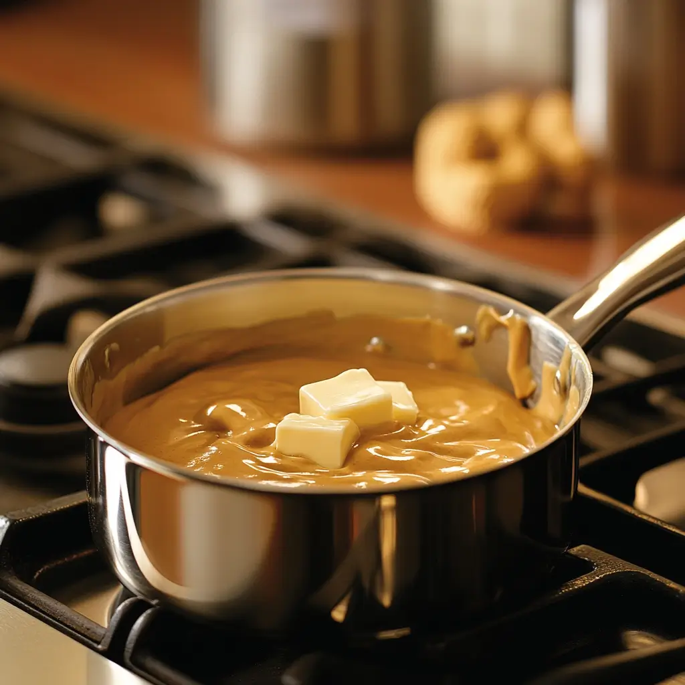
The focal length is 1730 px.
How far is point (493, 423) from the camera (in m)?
0.559
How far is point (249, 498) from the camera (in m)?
0.457
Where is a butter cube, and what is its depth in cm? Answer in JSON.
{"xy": [348, 399], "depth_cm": 53.7}
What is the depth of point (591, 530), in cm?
54.4
